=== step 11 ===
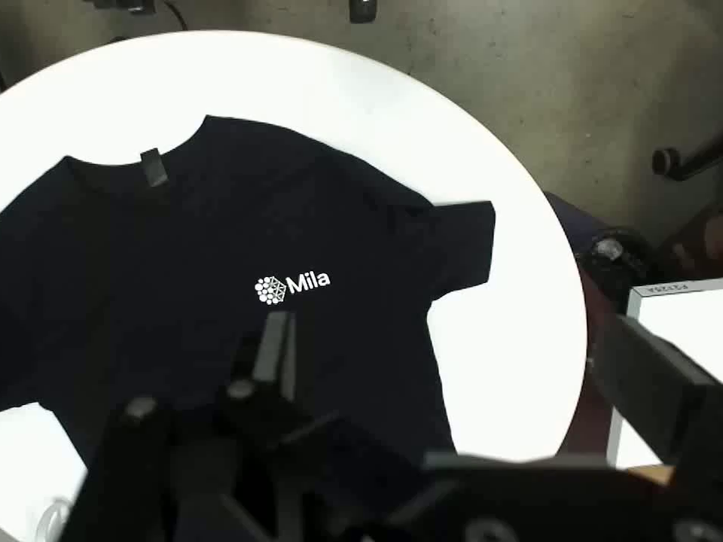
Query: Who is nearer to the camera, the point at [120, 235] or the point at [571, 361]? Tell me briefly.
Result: The nearer one is the point at [120, 235].
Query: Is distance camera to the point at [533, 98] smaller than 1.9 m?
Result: yes
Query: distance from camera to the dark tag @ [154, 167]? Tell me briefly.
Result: Roughly 0.611 m from the viewpoint.
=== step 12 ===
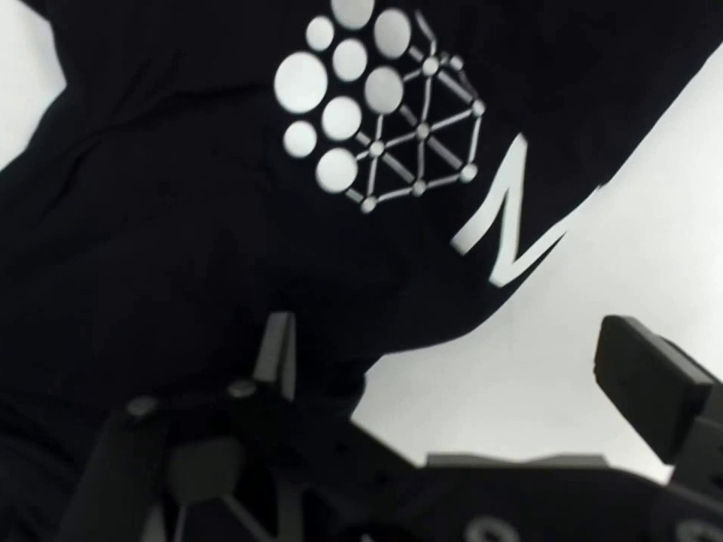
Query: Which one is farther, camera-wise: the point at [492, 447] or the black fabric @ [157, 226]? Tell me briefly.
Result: That's the point at [492, 447].
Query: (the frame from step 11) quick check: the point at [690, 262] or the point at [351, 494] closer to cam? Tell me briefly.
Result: The nearer one is the point at [351, 494].
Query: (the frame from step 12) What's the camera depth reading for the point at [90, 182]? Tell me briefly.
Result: I'd estimate 0.249 m.
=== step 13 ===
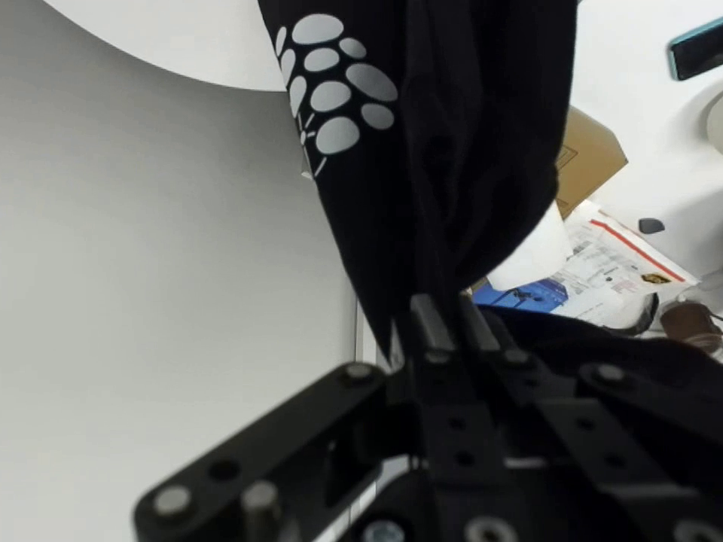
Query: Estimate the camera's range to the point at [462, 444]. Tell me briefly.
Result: About 0.094 m.
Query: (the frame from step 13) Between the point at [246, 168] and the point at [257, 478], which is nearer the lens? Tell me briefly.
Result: The point at [257, 478] is the nearer one.
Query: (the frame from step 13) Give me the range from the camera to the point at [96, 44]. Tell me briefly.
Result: Its depth is about 1.111 m.
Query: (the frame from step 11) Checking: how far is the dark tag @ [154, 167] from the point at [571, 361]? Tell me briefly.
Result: roughly 0.581 m
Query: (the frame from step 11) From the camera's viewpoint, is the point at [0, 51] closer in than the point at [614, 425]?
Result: no
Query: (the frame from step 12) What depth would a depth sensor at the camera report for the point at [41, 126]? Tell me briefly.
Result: 0.251 m or so.
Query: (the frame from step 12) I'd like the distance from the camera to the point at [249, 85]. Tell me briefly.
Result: I'd estimate 0.256 m.
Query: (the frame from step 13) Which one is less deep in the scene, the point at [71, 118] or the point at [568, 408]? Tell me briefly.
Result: Pretty sure it's the point at [568, 408].
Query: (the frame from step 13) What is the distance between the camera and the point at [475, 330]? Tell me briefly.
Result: It's about 0.146 m away.
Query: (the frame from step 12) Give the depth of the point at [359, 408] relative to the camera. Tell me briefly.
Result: Estimated at 0.304 m.
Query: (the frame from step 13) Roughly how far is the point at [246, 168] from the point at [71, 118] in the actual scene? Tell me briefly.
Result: Around 0.338 m.
